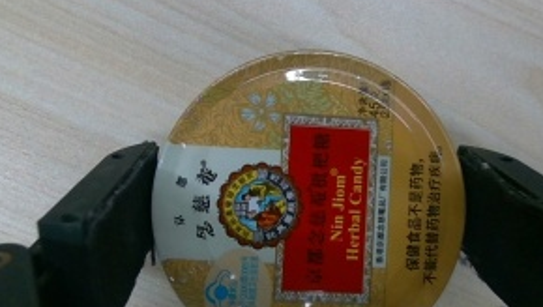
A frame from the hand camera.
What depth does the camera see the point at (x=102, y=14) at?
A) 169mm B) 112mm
B
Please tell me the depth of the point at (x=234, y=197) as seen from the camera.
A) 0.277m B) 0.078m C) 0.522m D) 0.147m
B
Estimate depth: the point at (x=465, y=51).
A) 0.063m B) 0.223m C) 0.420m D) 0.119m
D
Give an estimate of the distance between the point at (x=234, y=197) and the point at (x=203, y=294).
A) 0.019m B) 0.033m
A
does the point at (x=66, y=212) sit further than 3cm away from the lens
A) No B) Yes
B
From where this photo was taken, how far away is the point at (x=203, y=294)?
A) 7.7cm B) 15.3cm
A
